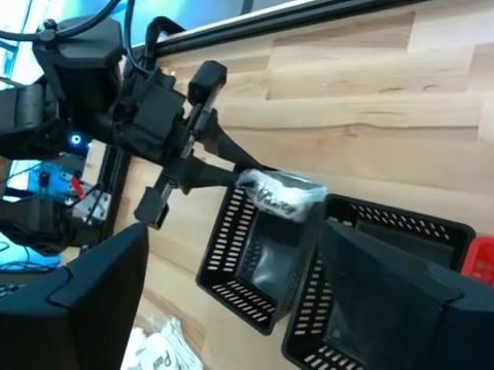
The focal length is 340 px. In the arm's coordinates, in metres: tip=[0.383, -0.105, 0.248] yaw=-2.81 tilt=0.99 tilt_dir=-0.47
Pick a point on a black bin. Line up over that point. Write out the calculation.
Black bin: pixel (435, 237)
Going straight down, the gripper lands at: (445, 263)
Offset right in the picture ≈ 0.000 m
Offset up in the picture ≈ 0.020 m
Picture right, in the arm's axes = (cos(yaw), sin(yaw)) = (cos(-2.81), sin(-2.81)) = (-0.946, -0.326)
Picture up, in the arm's axes = (-sin(yaw), cos(yaw)) = (0.326, -0.946)
Move = offset right × picture right + offset up × picture up = 0.000 × (-0.946, -0.326) + 0.020 × (0.326, -0.946) = (0.007, -0.019) m
New position = tip + move = (0.383, -0.105) + (0.007, -0.019) = (0.390, -0.124) m
Length of the move = √(0.007² + (-0.019)²) = 0.02025 m
Lined up before the move (within 0.02 m)? 0.02025 ≥ 0.02, so no
